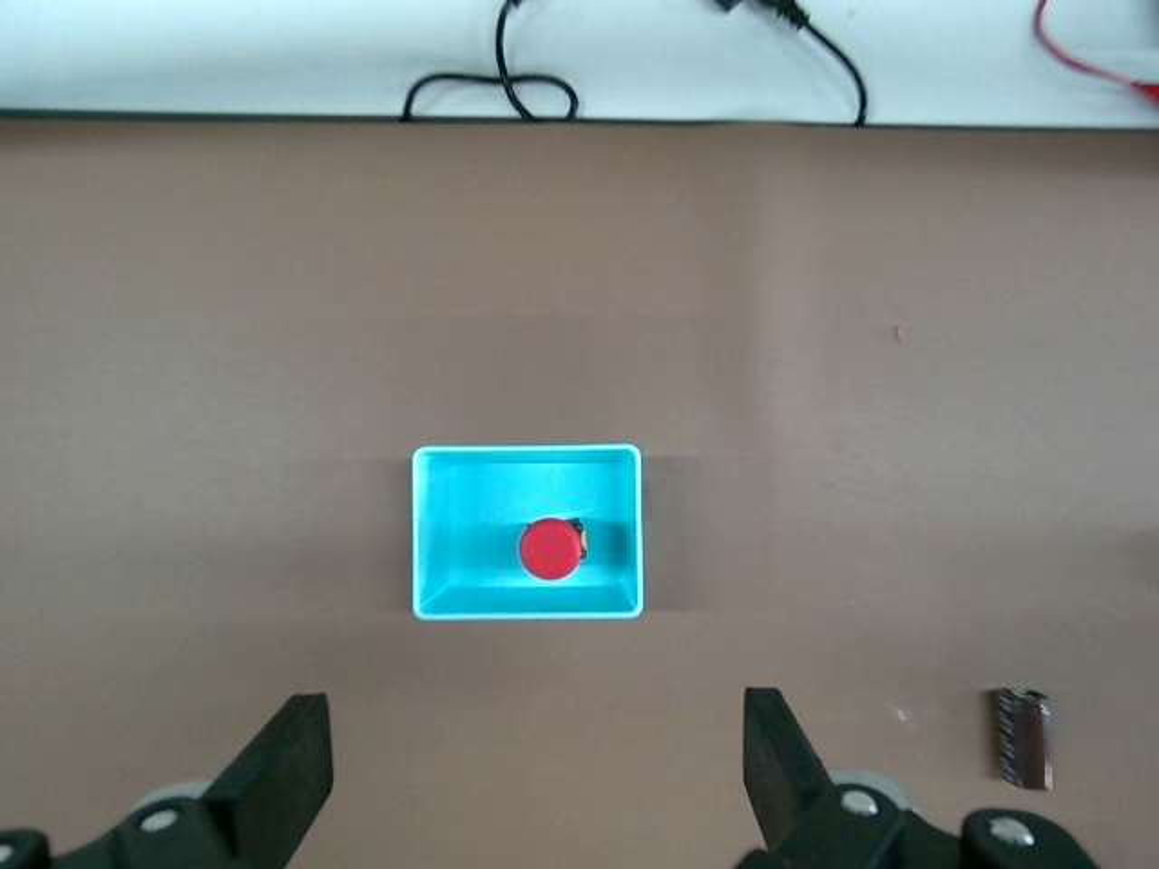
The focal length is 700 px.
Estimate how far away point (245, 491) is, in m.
0.513
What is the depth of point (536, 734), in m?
0.502
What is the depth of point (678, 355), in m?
0.515
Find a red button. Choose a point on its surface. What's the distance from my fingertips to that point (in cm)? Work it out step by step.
Where the fingertips would meet: pixel (541, 707), depth ~ 16.4 cm
Red button: pixel (553, 542), depth ~ 43.0 cm
Forward = object depth - fingertip depth = 43.0 - 16.4 = 26.6 cm
Right of the fingertips ~ -0.9 cm
Down from the fingertips ~ -0.1 cm
Distance = sqrt(forward**2 + right**2 + down**2) = sqrt(26.6**2 + (-0.9)**2 + (-0.1)**2) = 26.6 cm
